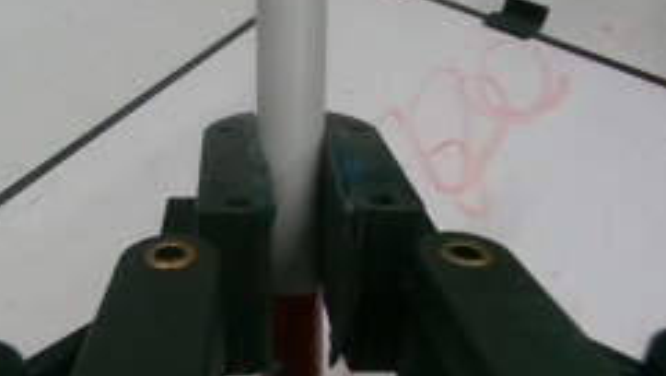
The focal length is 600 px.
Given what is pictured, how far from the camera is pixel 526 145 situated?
18.2 centimetres

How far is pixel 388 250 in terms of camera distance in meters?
0.083

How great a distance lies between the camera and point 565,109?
0.195 metres

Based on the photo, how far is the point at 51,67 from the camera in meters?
0.192

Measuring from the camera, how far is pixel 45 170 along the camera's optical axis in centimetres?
15.8

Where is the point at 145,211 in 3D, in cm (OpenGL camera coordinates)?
(-4.9, -0.6, -15.1)

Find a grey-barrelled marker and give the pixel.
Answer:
(291, 81)

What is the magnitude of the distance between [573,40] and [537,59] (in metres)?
0.024

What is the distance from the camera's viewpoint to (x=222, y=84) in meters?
0.189

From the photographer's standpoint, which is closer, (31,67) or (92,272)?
(92,272)

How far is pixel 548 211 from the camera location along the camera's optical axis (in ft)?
0.541

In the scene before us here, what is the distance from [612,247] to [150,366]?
0.440 feet

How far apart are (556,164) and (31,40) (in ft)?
0.579

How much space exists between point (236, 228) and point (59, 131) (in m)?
0.118

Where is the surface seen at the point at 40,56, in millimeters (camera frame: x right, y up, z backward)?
(-100, 45, -196)

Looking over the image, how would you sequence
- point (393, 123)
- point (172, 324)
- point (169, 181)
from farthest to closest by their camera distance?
point (393, 123), point (169, 181), point (172, 324)

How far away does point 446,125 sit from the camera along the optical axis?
0.604 feet
